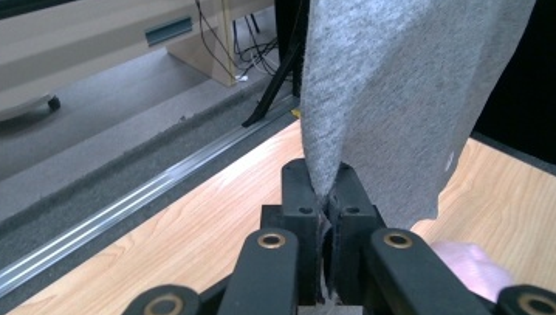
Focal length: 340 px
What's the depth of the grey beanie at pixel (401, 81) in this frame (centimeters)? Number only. 11.7
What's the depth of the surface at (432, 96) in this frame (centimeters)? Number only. 15.2
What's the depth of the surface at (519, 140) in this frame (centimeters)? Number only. 122.3
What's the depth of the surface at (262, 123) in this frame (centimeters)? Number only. 155.1
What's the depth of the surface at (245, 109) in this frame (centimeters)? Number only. 161.1
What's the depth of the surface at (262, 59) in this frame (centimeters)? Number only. 191.7
